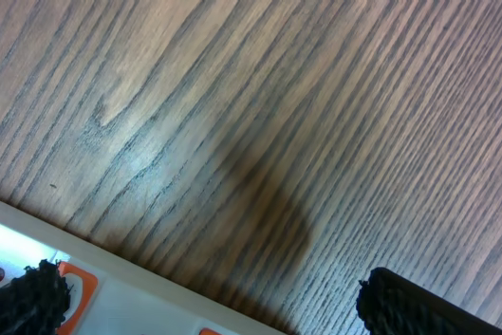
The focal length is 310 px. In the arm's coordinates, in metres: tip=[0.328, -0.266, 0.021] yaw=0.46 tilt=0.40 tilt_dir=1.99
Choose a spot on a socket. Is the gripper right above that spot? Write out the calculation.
Socket: pixel (157, 308)
Spot straight below the gripper: (217, 253)
Gap right in the image ≈ -0.021 m
Gap up in the image ≈ -0.013 m
Image right, in the arm's axes = (cos(yaw), sin(yaw)) = (cos(0.46), sin(0.46)) = (0.896, 0.444)
Image up, in the arm's axes = (-sin(yaw), cos(yaw)) = (-0.444, 0.896)
Move = gap right × image right + gap up × image up = -0.021 × (0.896, 0.444) + (-0.013) × (-0.444, 0.896) = (-0.013, -0.021) m
New position = tip + move = (0.328, -0.266) + (-0.013, -0.021) = (0.315, -0.287) m
Length of the move = √((-0.013)² + (-0.021)²) = 0.025 m
Lined up (within 0.02 m)? 0.025 ≥ 0.02, so no
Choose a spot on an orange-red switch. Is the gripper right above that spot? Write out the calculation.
Orange-red switch: pixel (75, 284)
Spot straight below the gripper: (217, 253)
Gap right in the image ≈ -0.048 m
Gap up in the image ≈ -0.004 m
Image right, in the arm's axes = (cos(yaw), sin(yaw)) = (cos(0.46), sin(0.46)) = (0.896, 0.444)
Image up, in the arm's axes = (-sin(yaw), cos(yaw)) = (-0.444, 0.896)
Move = gap right × image right + gap up × image up = -0.048 × (0.896, 0.444) + (-0.004) × (-0.444, 0.896) = (-0.041, -0.025) m
New position = tip + move = (0.328, -0.266) + (-0.041, -0.025) = (0.287, -0.291) m
Length of the move = √((-0.041)² + (-0.025)²) = 0.048 m
Lined up (within 0.02 m)? 0.048 ≥ 0.02, so no
